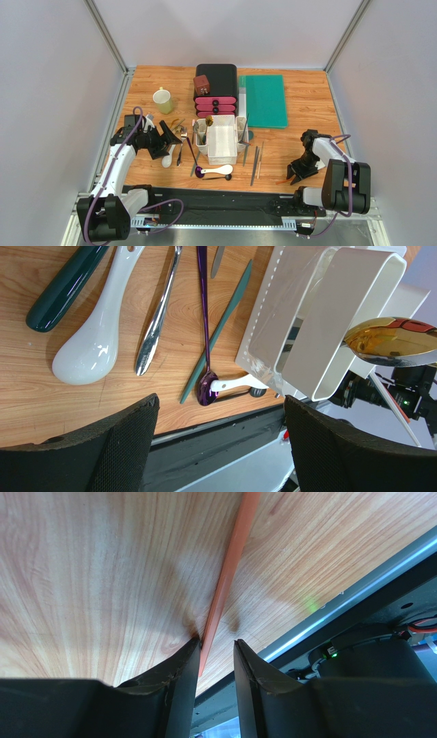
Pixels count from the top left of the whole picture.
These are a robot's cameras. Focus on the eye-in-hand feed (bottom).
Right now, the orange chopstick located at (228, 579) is 6.0 cm from the gripper tips.
